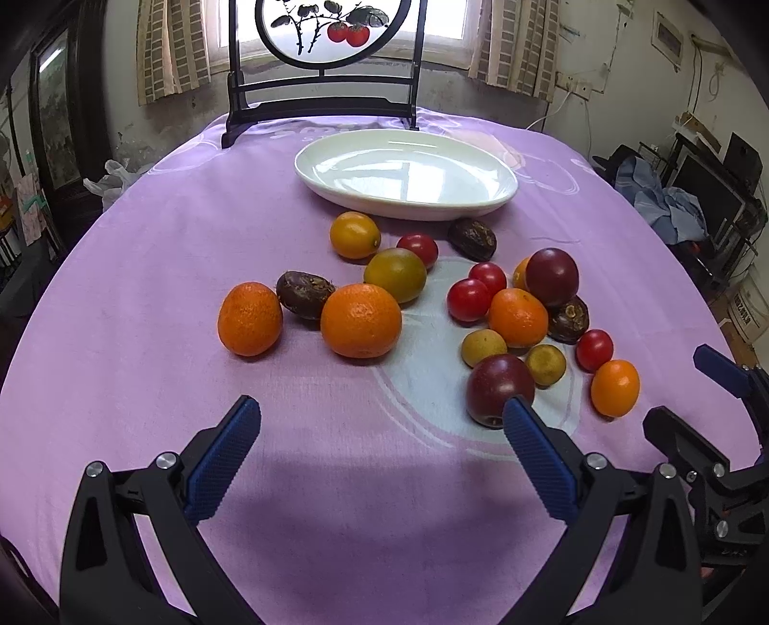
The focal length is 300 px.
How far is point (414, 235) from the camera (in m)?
0.218
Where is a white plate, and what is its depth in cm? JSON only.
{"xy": [402, 174], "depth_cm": 32.5}
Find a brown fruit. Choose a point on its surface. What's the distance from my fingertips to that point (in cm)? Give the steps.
Where the fingertips would meet: at (379, 393), depth ≈ 13.1 cm
Brown fruit: at (303, 293), depth ≈ 16.7 cm
Ahead = object depth - fingertip depth = 16.7 - 13.1 = 3.6 cm
Right of the fingertips ≈ -4.5 cm
Down from the fingertips ≈ -4.8 cm
Straight-line distance = √(ahead² + right² + down²) = √(3.6² + (-4.5)² + (-4.8)²) = 7.5 cm
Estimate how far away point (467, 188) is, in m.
0.312
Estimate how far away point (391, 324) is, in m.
0.157
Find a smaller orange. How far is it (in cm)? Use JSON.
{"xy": [615, 389], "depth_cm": 14.0}
